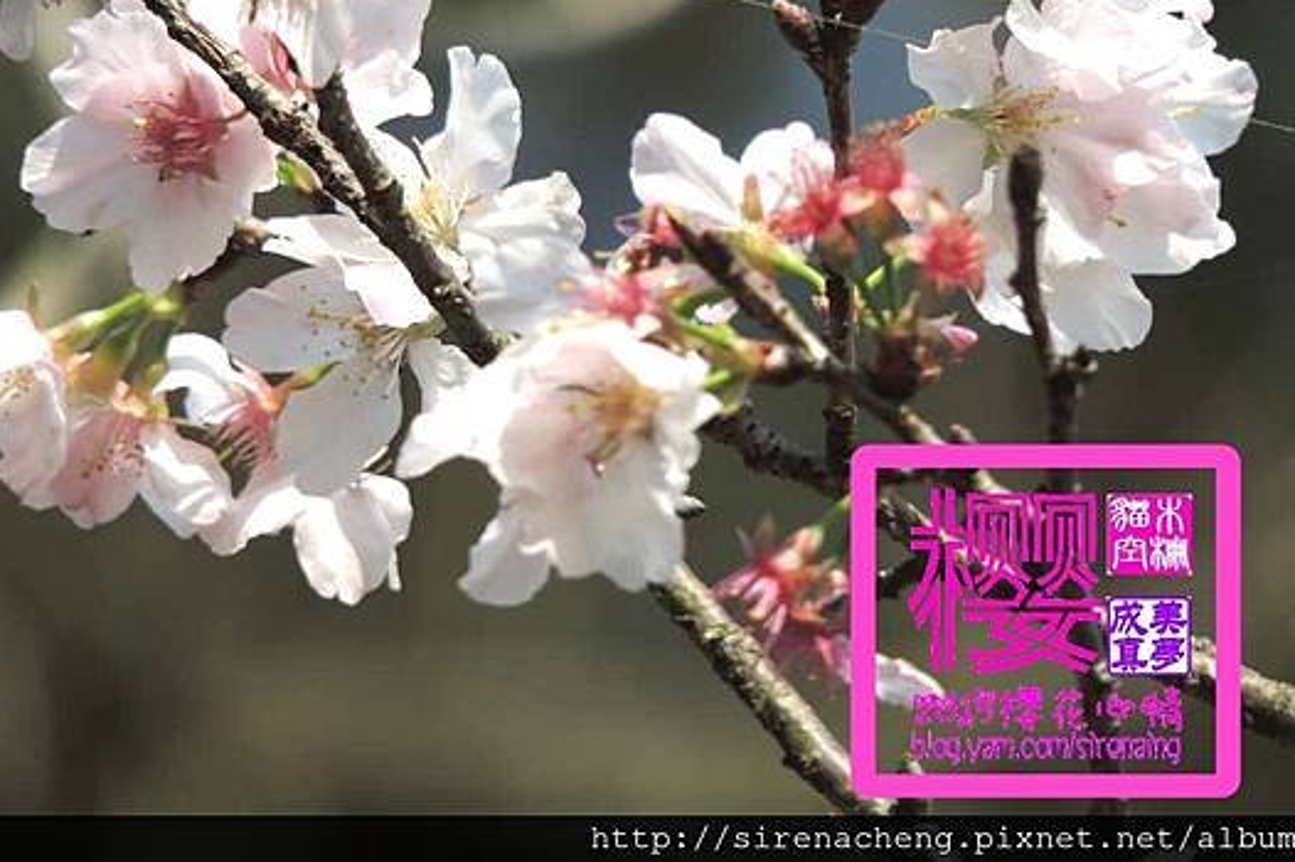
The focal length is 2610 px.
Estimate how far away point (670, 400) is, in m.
0.310
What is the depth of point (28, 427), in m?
0.391
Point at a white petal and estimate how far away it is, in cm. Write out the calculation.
Position in the image: (525, 252)
Edge pixels: (505, 328), (552, 173)
Size in pixels = √((552 - 505)² + (328 - 173)²) = 162 px
Physical size ≈ 2.0 cm
Distance from the camera = focal length · physical size / size in pixels = 2610 · 2.0 / 162 = 32.2 cm
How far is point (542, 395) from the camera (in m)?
0.313
